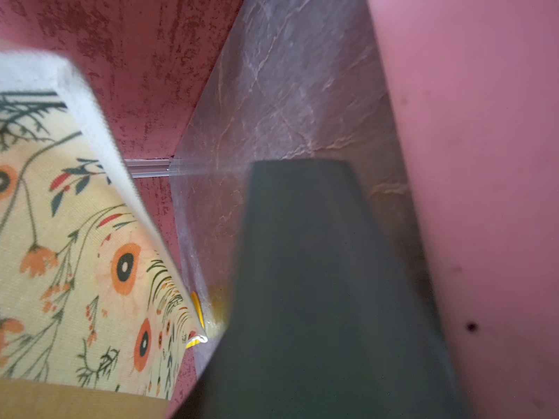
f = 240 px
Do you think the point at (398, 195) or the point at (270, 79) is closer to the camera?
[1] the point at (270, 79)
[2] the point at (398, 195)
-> [2]
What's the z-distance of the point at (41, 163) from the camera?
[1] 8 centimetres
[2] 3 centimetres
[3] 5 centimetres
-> [1]
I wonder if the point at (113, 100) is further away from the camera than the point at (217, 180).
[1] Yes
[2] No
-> [1]
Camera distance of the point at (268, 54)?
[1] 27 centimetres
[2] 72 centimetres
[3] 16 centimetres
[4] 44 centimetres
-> [3]
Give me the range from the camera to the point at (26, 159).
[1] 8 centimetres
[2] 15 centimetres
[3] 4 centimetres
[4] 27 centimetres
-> [1]
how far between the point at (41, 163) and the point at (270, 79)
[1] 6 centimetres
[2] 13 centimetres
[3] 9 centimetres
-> [2]
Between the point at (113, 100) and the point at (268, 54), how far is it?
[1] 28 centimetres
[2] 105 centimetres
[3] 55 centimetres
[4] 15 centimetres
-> [1]
